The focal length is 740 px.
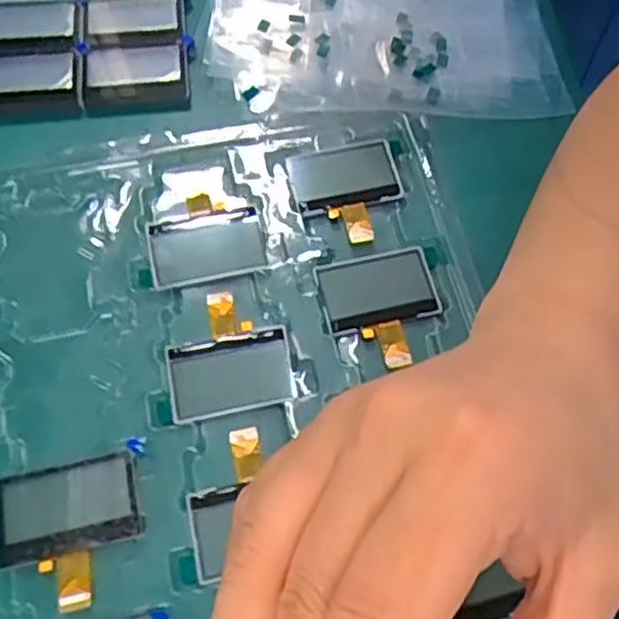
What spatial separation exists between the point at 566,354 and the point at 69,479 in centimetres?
17.8

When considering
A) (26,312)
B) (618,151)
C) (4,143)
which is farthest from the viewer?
(4,143)

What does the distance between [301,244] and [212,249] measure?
0.036 m

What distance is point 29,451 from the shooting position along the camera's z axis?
0.274 m

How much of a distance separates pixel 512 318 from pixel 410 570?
9.4 centimetres

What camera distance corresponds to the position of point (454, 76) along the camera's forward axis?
0.346 metres

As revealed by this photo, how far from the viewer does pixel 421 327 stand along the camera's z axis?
0.975 ft

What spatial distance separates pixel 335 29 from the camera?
355mm

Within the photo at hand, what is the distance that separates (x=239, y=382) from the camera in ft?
0.934

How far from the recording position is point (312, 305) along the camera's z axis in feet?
0.973

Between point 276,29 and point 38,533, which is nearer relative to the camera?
point 38,533

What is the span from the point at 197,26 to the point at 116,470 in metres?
0.210

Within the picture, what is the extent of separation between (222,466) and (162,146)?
14.2cm

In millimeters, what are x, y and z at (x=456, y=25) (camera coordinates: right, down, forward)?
(73, -141, 357)

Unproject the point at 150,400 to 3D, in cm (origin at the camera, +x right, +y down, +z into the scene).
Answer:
(-5.8, 3.3, 28.0)

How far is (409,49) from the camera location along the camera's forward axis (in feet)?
1.144

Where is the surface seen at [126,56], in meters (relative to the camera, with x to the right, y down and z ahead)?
(-0.084, -0.117, 0.346)

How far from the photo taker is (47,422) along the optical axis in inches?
11.02

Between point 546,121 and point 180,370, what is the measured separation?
0.661ft

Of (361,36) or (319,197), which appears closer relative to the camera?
(319,197)

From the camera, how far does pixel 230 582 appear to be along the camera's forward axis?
164 millimetres

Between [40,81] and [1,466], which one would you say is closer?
[1,466]

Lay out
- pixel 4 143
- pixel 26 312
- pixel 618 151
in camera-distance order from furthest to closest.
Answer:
pixel 4 143
pixel 26 312
pixel 618 151
